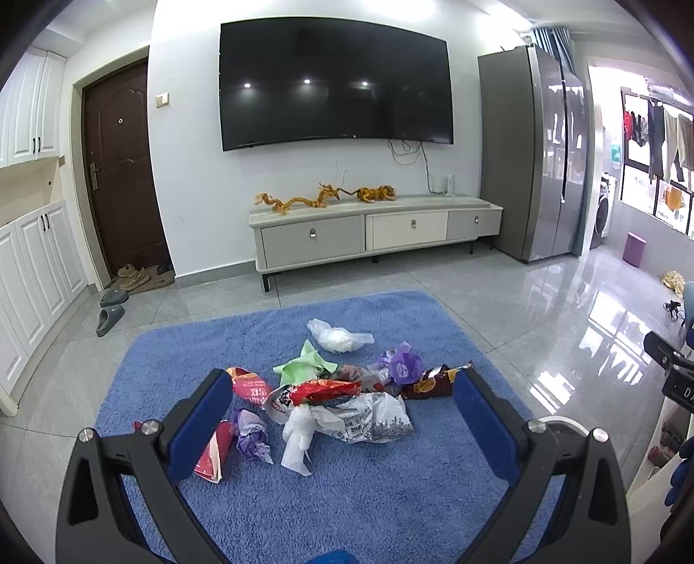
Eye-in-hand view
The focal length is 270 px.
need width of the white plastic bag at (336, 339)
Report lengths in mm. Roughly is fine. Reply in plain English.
About 36 millimetres across.
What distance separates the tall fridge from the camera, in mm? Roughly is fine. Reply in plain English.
It's roughly 1309 millimetres from the lens.
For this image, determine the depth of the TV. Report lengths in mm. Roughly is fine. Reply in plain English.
I'd say 1211 millimetres.
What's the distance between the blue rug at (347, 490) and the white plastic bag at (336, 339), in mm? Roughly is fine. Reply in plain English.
That's roughly 196 millimetres.
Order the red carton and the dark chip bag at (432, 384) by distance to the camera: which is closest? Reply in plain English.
It looks like the red carton is nearer.
